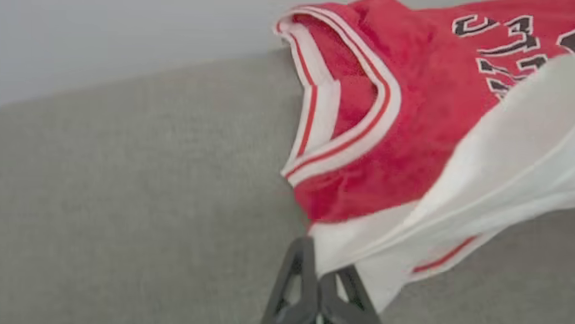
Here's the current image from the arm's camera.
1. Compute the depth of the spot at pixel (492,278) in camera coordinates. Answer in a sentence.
Relative to the camera, the spot at pixel (492,278) sits at a depth of 21.8 centimetres.
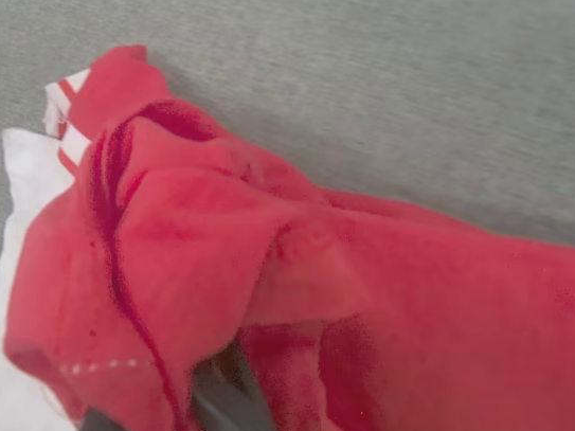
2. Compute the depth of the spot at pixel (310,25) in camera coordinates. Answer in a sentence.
Relative to the camera, the spot at pixel (310,25) sits at a depth of 19.5 centimetres.
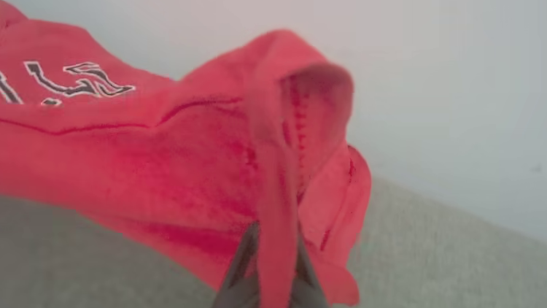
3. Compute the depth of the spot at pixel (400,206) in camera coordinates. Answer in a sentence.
Relative to the camera, the spot at pixel (400,206) sits at a depth of 27.9 centimetres.
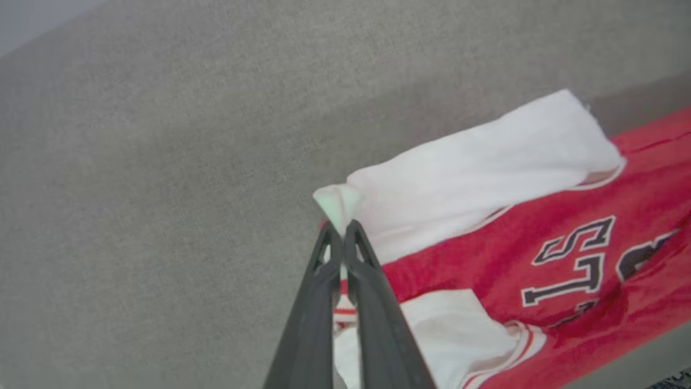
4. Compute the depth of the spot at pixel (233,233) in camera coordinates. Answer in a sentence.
Relative to the camera, the spot at pixel (233,233) sits at a depth of 19.5 centimetres.
